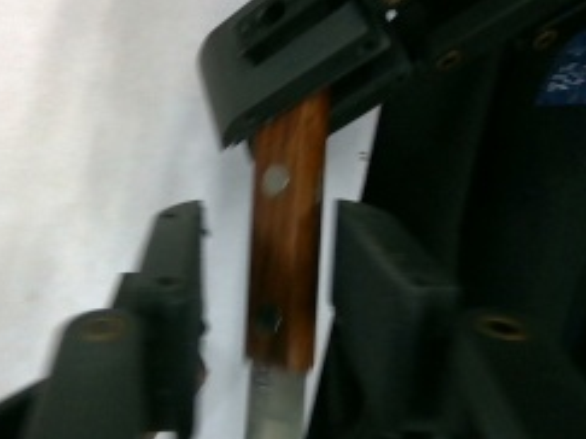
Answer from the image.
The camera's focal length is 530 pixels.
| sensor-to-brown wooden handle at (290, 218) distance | 4 inches |
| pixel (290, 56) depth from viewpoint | 4 inches |
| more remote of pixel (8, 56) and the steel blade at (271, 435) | Pixel (8, 56) |
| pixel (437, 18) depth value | 4 inches |
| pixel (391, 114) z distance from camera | 8 inches |
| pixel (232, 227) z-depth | 6 inches |
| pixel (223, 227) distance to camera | 6 inches |
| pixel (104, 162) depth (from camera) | 5 inches |
